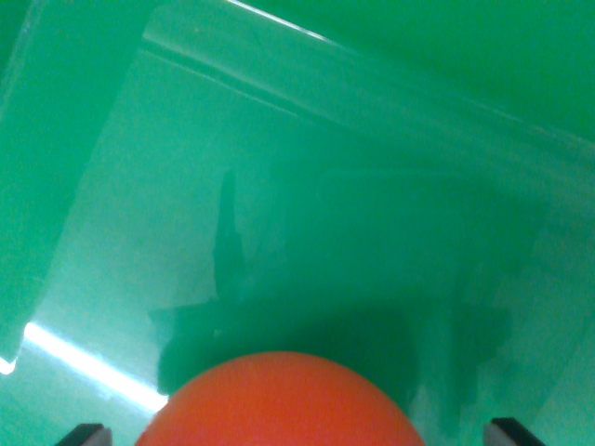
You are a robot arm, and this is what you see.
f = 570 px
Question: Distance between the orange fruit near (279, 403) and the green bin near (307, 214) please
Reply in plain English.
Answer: Around 6.0 cm, point to point.

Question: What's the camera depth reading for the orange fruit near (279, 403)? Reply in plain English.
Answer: The camera is 11.4 cm from the orange fruit near (279, 403).

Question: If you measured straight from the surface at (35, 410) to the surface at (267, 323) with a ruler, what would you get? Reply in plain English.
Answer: 7.3 cm or so.

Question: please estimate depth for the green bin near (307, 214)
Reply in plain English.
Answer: Somewhere near 15.9 cm.

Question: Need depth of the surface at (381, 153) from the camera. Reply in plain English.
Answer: 15.6 cm or so.

